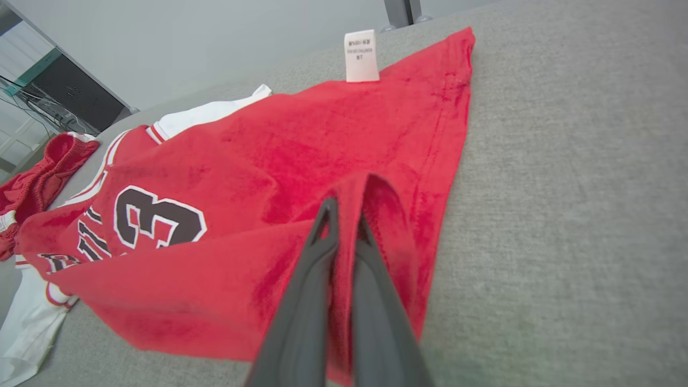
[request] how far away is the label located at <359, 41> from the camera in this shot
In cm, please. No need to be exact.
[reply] Approx. 17 cm
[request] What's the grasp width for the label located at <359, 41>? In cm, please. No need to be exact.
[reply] Approx. 2 cm
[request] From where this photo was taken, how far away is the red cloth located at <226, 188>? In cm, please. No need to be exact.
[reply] Approx. 17 cm
